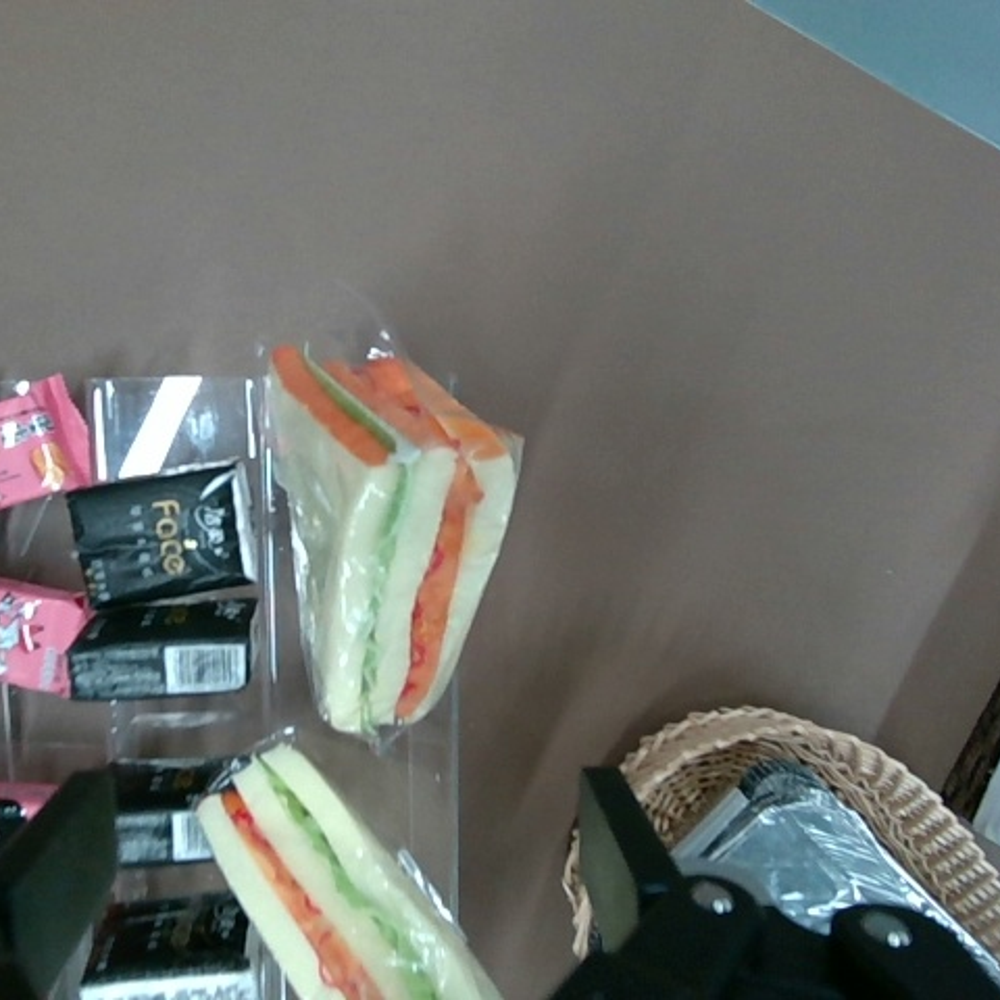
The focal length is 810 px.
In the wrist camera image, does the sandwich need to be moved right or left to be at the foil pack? right
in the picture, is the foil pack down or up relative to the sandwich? down
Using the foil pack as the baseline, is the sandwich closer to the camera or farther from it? closer
